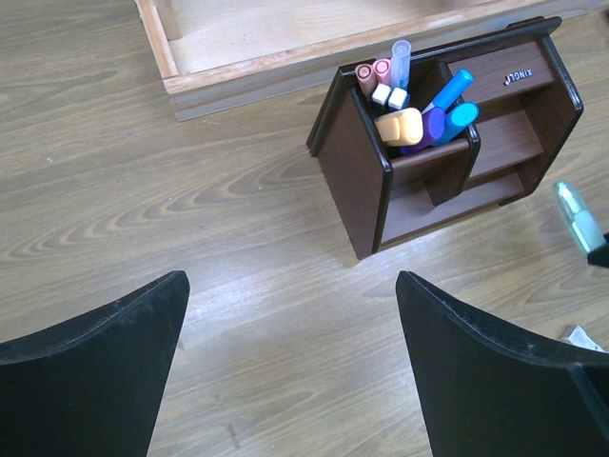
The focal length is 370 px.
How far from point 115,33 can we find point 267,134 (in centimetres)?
20.5

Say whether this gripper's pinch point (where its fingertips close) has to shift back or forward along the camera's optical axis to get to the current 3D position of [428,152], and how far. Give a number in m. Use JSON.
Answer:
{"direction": "forward", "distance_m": 0.125}

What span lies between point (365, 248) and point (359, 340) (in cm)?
9.2

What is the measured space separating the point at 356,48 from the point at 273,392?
351 mm

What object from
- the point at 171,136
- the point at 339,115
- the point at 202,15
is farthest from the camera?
the point at 202,15

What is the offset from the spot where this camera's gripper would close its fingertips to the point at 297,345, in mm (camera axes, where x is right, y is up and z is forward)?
(-3, -88, 207)

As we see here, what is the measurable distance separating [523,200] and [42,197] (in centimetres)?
51.1

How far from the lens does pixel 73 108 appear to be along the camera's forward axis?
1.256ft

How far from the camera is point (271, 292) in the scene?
365 mm

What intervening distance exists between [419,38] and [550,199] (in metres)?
0.239

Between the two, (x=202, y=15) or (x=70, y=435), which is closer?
(x=70, y=435)

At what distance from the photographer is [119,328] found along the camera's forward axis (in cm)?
9.7

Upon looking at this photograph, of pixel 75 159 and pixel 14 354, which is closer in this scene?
pixel 14 354

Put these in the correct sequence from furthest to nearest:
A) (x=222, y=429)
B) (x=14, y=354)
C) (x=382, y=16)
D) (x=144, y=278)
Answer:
(x=382, y=16) → (x=144, y=278) → (x=222, y=429) → (x=14, y=354)

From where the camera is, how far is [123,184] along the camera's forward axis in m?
0.371

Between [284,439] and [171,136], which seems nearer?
[284,439]

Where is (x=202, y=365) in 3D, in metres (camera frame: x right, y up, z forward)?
(-0.096, -0.121, 0.341)

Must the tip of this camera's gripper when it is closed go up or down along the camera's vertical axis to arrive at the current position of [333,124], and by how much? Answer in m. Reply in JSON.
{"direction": "up", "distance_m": 0.113}

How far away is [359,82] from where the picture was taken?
256mm

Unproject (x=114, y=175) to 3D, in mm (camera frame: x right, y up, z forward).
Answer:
(-193, 58, 372)

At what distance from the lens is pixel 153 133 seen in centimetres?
38.7

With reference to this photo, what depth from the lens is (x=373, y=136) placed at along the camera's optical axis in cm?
26.6

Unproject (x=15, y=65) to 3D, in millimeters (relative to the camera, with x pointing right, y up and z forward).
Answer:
(-305, 175, 386)

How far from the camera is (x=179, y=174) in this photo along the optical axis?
381 mm

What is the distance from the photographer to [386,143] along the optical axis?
0.268m

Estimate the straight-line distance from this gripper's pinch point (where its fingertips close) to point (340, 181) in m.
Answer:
0.225
